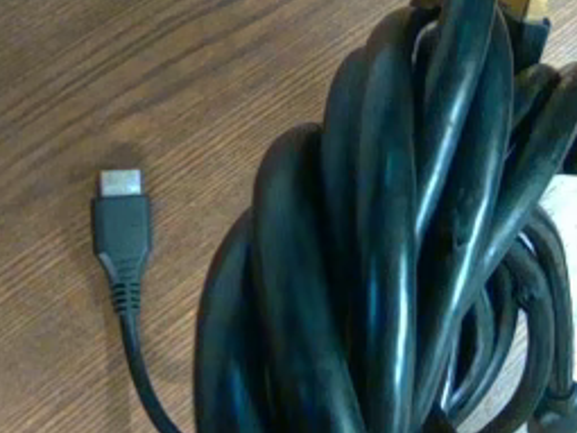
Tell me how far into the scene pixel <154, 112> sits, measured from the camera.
29.0 cm

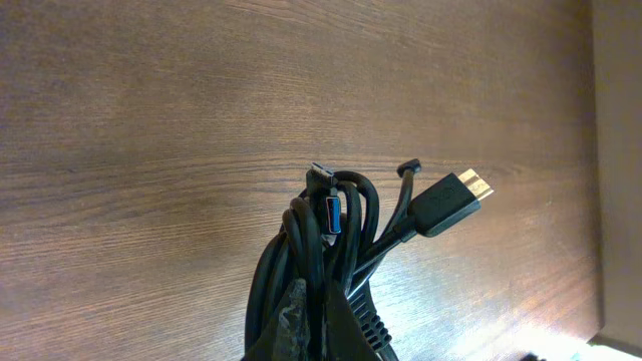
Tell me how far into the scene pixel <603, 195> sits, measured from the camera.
75.8 cm

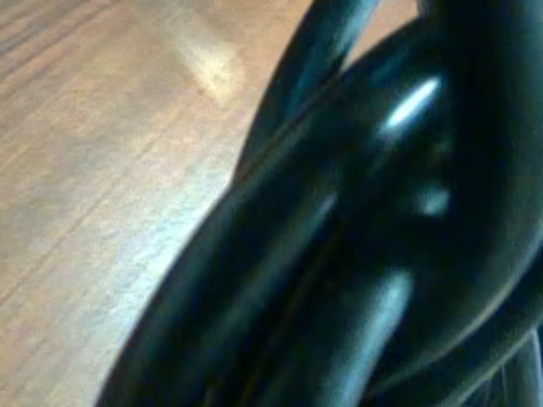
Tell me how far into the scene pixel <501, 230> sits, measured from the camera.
6.5 cm

